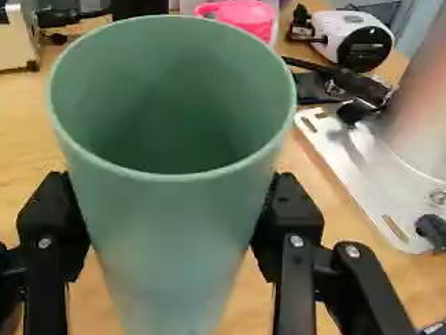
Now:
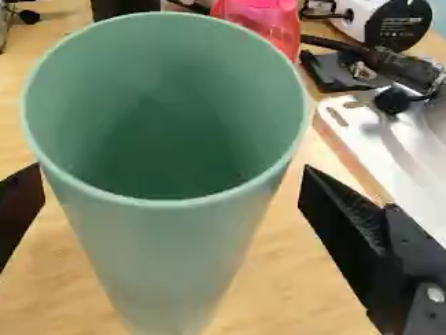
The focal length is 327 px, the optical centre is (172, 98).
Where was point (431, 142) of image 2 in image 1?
[379, 144]
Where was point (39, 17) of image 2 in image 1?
[66, 38]
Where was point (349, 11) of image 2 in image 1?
[325, 37]
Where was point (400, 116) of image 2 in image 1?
[357, 124]
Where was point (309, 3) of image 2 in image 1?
[293, 29]
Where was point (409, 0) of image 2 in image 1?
[372, 30]
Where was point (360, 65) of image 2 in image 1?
[331, 82]
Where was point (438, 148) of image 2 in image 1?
[383, 150]
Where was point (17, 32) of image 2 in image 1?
[48, 51]
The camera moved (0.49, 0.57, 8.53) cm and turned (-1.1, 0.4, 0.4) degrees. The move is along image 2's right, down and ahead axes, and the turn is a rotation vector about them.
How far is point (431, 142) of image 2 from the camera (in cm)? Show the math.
In image 1: (379, 144)
Lens distortion: small
Corrected for the turn = (379, 144) rotated by (1.1, -0.4, -0.4) degrees = (376, 136)
Disparity in x = 376 - 431 = -55 px
Pixels from centre = 376 - 172 = 204 px
Depth = (focal length × move right - pixels from centre × move ahead) / disparity = (327 × 0.49 - 204 × 8.53) / (-55) = (160.23 - 1740.12) / (-55) = -1579.89 / (-55) = 28.7 cm
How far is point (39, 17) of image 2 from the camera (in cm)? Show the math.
In image 1: (66, 38)
Lens distortion: small
Corrected for the turn = (66, 38) rotated by (1.1, -0.4, -0.4) degrees = (63, 32)
Disparity in x = 63 - 39 = 24 px
Pixels from centre = 63 - 172 = -109 px
Depth = (focal length × move right - pixels from centre × move ahead) / disparity = (327 × 0.49 - (-109) × 8.53) / 24 = (160.23 - (-929.77)) / 24 = 1090 / 24 = 45.4 cm
